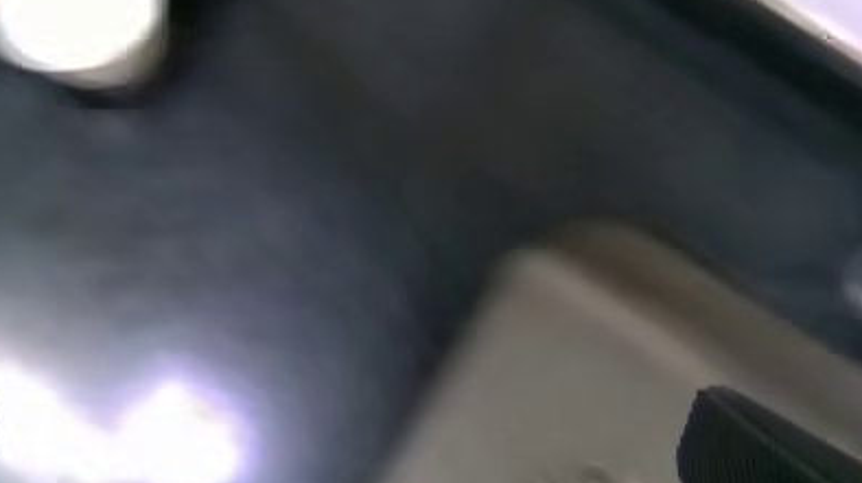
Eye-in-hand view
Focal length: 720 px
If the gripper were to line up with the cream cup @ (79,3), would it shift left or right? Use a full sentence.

Horizontally, the cream cup @ (79,3) is offset from the gripper to the left.

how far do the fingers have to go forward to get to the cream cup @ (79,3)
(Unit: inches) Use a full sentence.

Projected onto the approach axis, the distance from the fingertips to the cream cup @ (79,3) comes to 10.8 in.

